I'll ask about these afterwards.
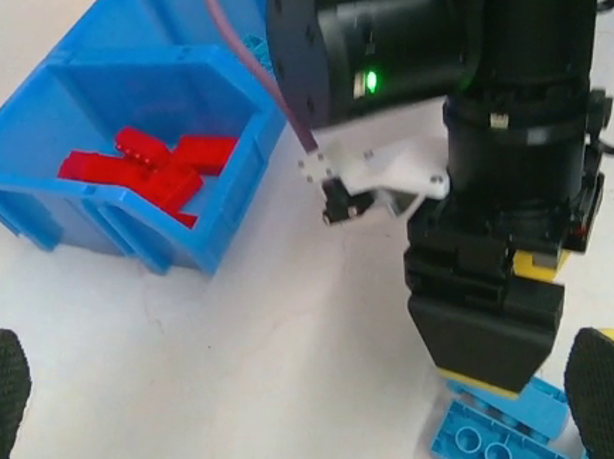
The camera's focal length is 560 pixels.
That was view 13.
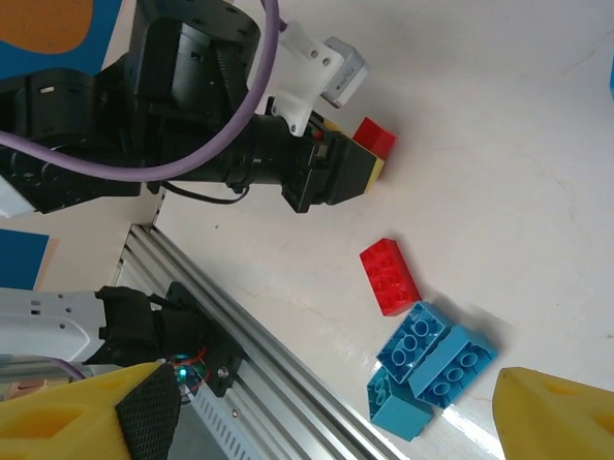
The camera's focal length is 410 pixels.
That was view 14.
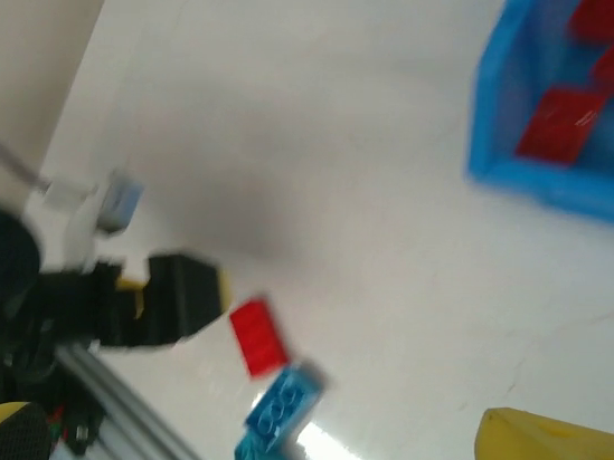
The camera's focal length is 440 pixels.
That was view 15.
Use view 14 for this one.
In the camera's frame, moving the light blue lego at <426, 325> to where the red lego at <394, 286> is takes 0.023 meters to the left, 0.030 meters up and 0.019 meters forward.
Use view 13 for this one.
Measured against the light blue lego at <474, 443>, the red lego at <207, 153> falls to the left in the image.
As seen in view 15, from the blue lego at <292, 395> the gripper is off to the left.
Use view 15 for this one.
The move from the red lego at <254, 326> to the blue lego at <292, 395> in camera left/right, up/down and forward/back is 0.030 meters to the right, 0.052 meters down and 0.029 meters back.
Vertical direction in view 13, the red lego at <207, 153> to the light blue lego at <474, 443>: down.
